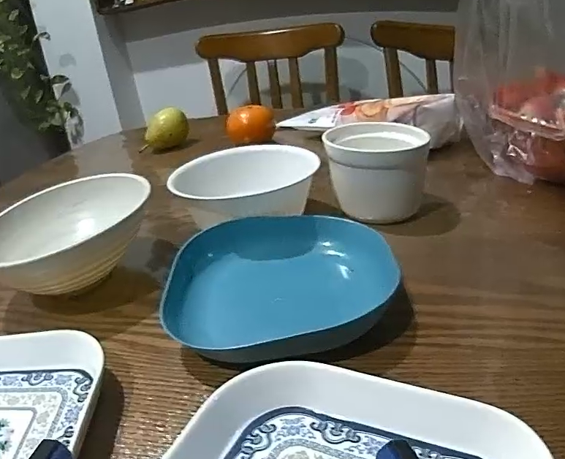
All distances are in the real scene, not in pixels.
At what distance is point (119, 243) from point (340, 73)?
133.9 cm

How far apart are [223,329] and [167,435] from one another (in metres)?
0.073

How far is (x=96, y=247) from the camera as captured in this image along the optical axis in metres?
0.254

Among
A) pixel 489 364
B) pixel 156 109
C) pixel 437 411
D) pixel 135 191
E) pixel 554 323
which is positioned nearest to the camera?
pixel 437 411

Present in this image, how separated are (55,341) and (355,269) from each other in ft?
0.603

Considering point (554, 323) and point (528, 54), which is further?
point (528, 54)

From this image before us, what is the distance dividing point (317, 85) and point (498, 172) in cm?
114.1

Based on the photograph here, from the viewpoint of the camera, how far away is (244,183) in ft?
1.275

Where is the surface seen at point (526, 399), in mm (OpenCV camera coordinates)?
(118, 72, 179)

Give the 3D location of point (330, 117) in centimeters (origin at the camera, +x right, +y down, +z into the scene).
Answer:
(6.1, -13.9, 54.2)

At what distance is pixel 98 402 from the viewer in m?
0.201

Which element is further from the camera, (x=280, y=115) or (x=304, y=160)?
(x=280, y=115)

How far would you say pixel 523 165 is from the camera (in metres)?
0.395

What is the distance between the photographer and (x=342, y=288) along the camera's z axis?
266 mm

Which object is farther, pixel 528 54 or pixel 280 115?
pixel 280 115

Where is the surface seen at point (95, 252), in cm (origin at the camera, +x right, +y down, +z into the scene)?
(-11.2, 1.1, 25.4)

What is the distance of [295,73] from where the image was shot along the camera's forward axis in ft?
4.264

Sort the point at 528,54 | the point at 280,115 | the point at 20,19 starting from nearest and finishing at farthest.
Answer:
1. the point at 528,54
2. the point at 280,115
3. the point at 20,19

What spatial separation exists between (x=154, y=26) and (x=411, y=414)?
1.585 m

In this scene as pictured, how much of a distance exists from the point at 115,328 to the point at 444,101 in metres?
0.409

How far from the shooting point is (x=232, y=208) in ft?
0.978

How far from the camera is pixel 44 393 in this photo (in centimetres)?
20.3

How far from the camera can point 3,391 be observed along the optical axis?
20.5 cm
